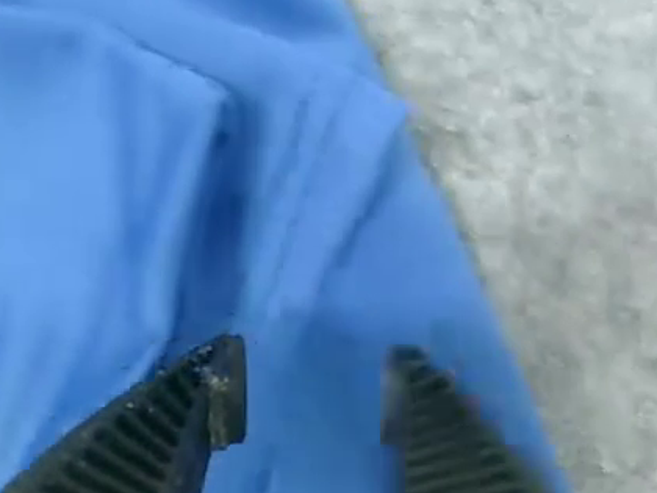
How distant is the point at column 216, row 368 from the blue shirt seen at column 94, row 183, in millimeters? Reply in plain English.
I'd say 51 mm.
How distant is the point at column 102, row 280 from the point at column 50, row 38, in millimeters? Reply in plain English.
I'd say 50 mm.
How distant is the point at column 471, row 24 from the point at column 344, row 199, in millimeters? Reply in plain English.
I'd say 52 mm.
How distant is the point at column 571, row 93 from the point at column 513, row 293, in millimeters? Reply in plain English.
I'd say 50 mm.
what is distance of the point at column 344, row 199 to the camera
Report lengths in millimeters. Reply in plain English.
Somewhere near 155 mm.
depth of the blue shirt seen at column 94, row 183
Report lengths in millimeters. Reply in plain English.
Approximately 145 mm.
